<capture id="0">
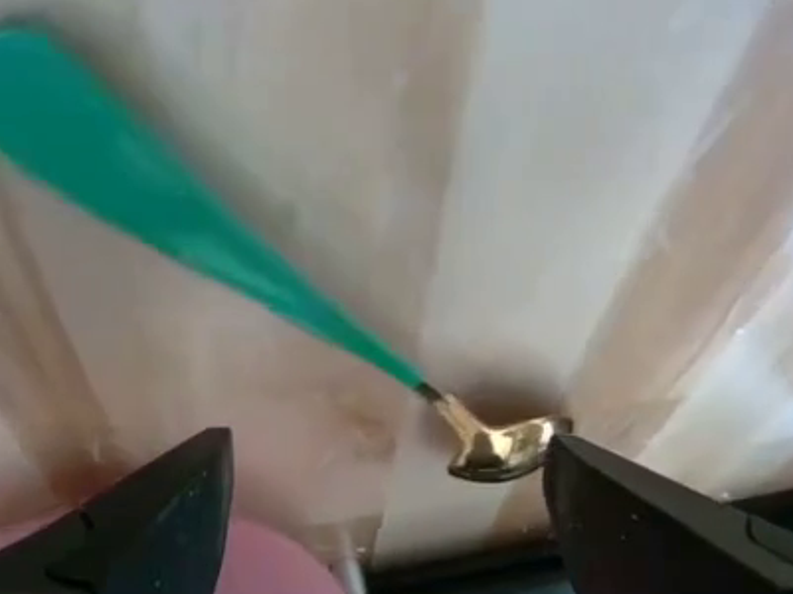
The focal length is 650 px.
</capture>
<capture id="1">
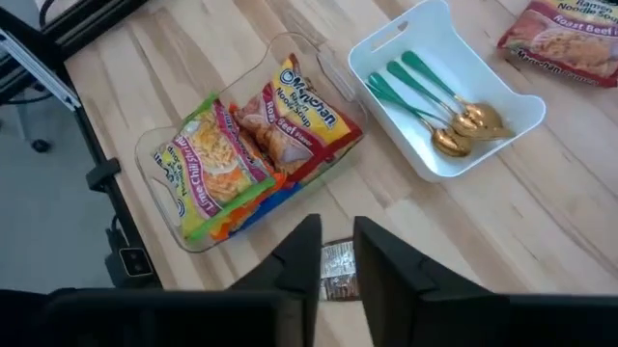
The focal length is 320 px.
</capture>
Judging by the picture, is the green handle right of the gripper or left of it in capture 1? right
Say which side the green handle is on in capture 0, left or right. left
